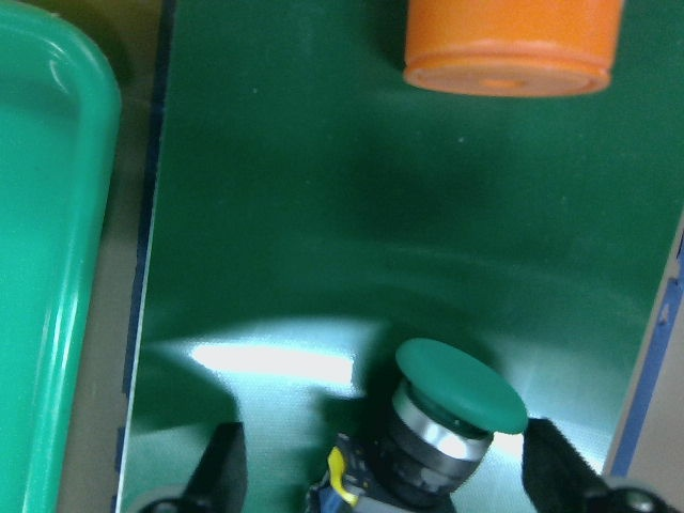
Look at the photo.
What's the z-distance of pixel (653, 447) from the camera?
Depth: 10.0 in.
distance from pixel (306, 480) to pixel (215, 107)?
Roughly 4.3 in.
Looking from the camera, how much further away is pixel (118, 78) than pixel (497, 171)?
It's 1.8 in deeper.
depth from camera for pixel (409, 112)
Somewhere near 5.2 in.
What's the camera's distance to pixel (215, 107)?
The depth is 5.0 in.
